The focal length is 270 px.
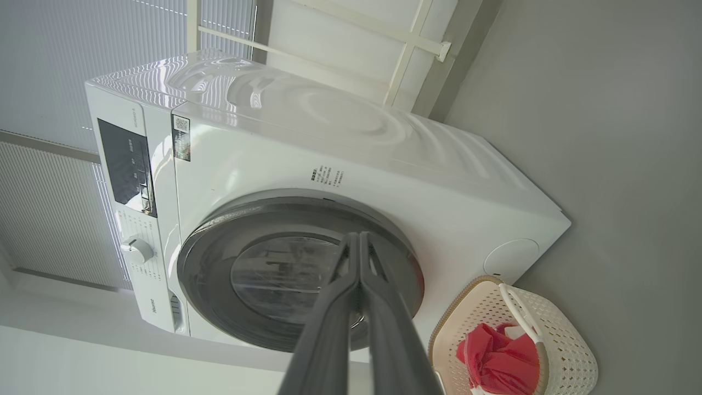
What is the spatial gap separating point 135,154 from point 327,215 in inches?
12.35

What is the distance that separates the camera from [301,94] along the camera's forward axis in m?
0.58

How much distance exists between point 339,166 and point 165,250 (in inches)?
15.10

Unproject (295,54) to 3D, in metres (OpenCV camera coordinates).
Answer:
(-0.222, -0.583, 1.094)

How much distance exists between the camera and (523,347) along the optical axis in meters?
0.43

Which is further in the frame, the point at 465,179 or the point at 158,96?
the point at 465,179

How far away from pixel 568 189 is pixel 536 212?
0.401 ft

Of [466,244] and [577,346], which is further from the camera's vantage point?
[466,244]

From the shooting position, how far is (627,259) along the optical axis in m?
0.40

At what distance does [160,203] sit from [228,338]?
1.326 feet

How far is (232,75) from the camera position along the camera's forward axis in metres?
0.55

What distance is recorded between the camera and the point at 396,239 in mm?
428

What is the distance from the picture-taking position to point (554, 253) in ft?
1.68

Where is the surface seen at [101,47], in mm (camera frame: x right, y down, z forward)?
(-1061, -638, 1097)

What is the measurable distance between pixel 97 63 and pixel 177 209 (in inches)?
47.45

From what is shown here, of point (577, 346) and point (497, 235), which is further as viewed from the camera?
point (497, 235)

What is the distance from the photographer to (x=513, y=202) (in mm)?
460

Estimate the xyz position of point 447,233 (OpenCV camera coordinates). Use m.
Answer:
(0.175, 0.067, 0.482)

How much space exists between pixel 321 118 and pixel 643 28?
558 millimetres

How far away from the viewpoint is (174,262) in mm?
521

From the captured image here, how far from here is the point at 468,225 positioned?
47.1 cm
